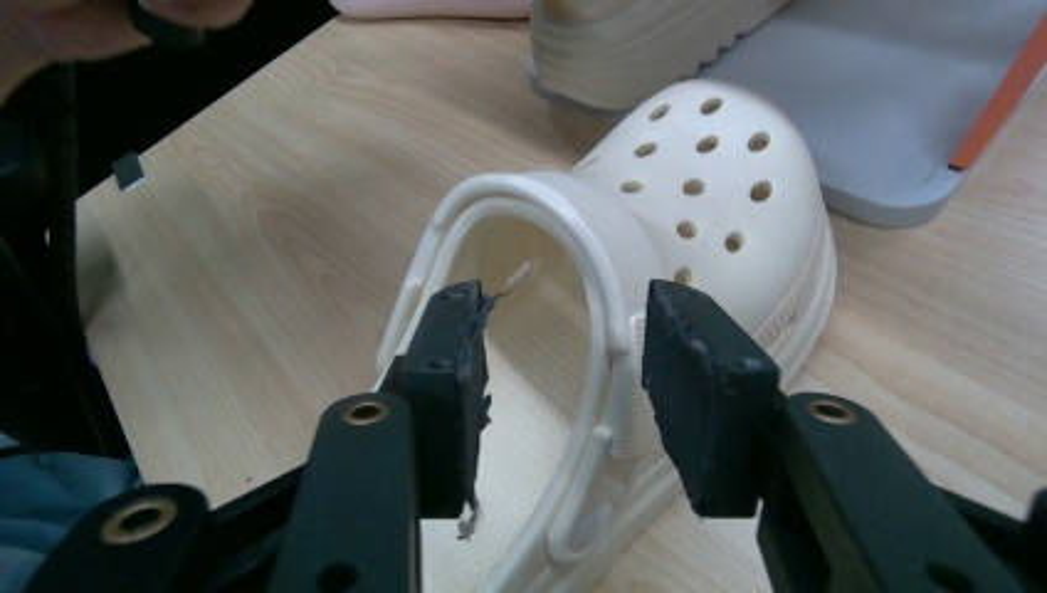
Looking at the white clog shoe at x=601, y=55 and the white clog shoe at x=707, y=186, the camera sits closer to the white clog shoe at x=707, y=186.
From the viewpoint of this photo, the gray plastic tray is 25.3 centimetres away.
